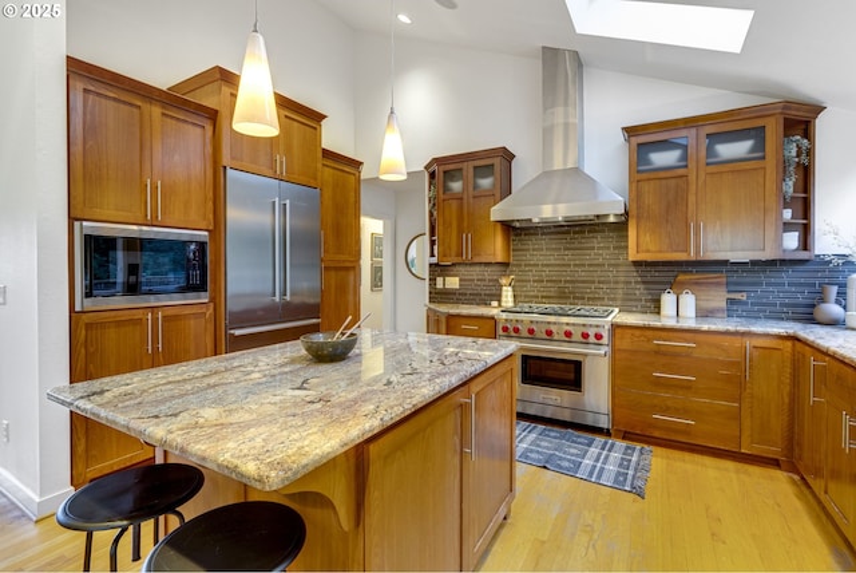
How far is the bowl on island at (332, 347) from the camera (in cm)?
157.4
